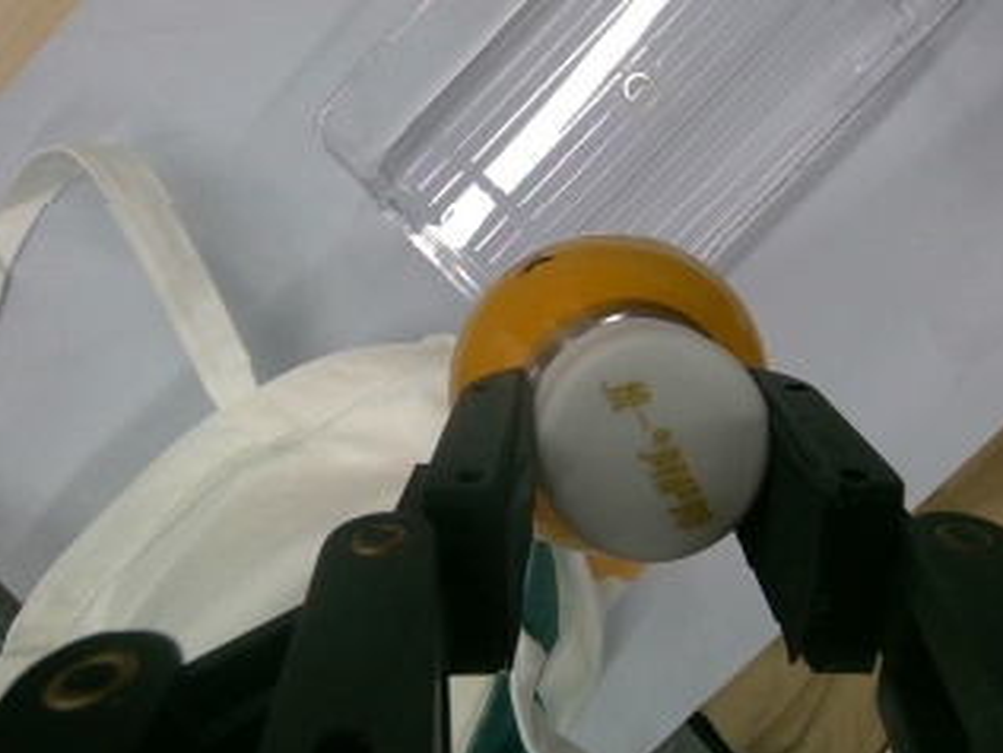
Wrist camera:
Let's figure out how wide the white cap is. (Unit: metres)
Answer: 0.030 m
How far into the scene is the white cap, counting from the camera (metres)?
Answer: 0.090 m
